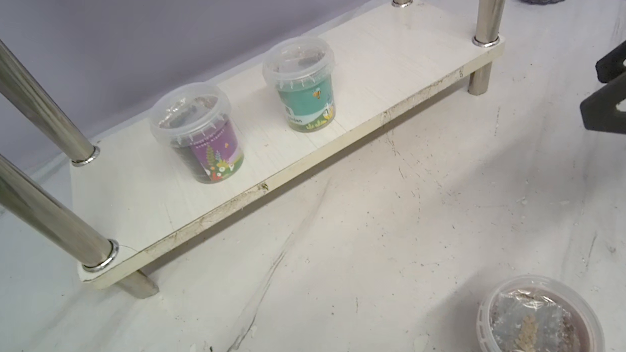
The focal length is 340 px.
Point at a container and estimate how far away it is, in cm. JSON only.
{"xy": [299, 61], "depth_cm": 32.6}
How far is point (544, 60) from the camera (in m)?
0.473
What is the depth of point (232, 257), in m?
0.353
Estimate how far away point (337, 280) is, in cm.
32.0
